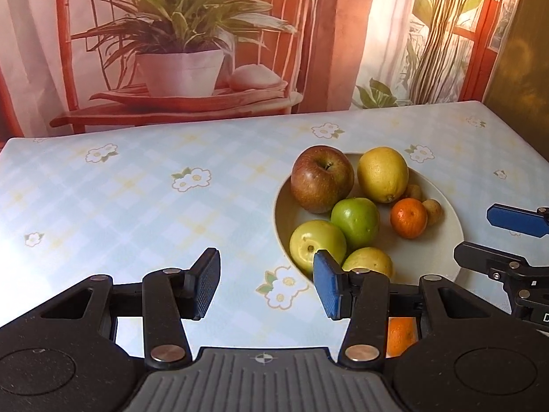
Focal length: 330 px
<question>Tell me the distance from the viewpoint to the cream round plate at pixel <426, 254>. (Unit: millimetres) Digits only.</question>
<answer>296</answer>
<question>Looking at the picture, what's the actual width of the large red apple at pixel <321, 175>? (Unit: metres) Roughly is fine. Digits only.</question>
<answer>0.06</answer>
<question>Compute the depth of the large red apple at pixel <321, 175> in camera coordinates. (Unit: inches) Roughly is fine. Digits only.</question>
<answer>12</answer>
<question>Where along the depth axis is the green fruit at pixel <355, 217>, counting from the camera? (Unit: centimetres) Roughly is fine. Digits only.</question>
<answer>28</answer>
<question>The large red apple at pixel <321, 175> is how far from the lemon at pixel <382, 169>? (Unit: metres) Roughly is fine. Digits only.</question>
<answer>0.07</answer>
